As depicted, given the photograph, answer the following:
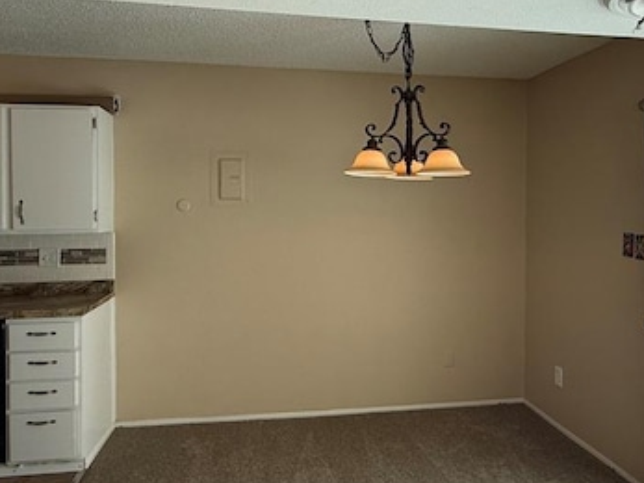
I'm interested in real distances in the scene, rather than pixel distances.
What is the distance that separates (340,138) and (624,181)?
196 cm

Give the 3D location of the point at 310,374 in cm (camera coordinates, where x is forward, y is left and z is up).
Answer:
(399, 7, -100)

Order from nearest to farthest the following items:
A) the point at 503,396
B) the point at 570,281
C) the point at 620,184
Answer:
1. the point at 620,184
2. the point at 570,281
3. the point at 503,396

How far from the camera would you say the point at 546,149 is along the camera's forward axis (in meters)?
3.73

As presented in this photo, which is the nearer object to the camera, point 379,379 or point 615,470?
point 615,470

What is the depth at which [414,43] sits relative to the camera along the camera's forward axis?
3157 millimetres

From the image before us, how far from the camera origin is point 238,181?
3845 mm

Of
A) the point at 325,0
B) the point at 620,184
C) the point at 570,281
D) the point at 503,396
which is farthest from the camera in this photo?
the point at 503,396

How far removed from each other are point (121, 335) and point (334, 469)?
1796mm

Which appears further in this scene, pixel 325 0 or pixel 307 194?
pixel 307 194

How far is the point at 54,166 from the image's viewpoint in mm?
3404

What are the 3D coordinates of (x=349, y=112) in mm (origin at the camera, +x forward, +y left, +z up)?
(3886, -221, 990)

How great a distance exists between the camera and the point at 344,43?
3198mm

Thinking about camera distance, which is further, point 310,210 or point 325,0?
point 310,210

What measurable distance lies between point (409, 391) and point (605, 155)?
225 centimetres

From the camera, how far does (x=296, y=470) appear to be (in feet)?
10.4

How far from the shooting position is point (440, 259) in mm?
4055

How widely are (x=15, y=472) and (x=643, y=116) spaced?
4.14 m

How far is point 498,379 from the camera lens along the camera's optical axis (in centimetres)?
416

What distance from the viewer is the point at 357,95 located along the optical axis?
388cm

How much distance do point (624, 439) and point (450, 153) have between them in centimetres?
205

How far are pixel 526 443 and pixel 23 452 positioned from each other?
3136 mm

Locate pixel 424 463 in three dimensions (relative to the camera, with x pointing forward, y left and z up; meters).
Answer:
(3.23, -0.64, -1.36)
